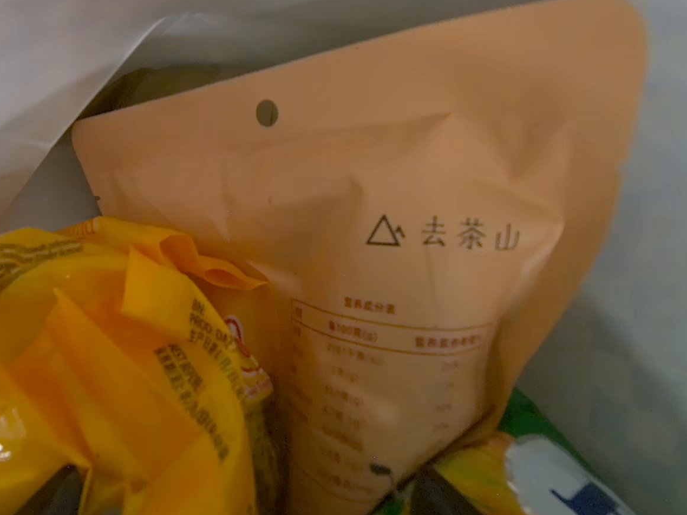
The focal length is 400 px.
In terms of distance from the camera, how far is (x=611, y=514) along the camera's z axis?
0.120 m

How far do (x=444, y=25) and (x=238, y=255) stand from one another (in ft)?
0.264

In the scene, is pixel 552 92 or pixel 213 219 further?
pixel 213 219

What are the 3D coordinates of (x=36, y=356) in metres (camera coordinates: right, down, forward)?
(-0.065, 0.020, 0.072)

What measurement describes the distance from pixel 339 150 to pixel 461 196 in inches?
1.32

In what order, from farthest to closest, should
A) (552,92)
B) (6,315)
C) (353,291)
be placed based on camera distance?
(353,291) → (552,92) → (6,315)

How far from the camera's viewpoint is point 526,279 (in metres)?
0.113

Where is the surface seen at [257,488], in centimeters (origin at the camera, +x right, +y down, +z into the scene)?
(-2.6, 6.4, 11.4)

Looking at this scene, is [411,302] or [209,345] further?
[411,302]

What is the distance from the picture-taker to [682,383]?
125 millimetres

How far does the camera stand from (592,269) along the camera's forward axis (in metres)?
0.135

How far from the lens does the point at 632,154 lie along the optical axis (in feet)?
0.356

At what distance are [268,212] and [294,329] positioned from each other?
0.116 feet

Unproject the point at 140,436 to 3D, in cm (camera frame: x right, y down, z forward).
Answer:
(-4.1, 3.4, 7.2)

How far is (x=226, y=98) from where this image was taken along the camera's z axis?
122mm

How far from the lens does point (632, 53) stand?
84 mm

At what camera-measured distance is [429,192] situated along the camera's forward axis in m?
0.109

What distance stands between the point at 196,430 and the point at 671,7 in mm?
108

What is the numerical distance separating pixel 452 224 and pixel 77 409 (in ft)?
0.314

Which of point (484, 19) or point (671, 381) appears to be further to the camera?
point (671, 381)

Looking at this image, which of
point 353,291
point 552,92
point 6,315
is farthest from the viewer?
point 353,291

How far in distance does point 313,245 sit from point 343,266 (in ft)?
0.037

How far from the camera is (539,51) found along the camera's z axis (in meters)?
0.091
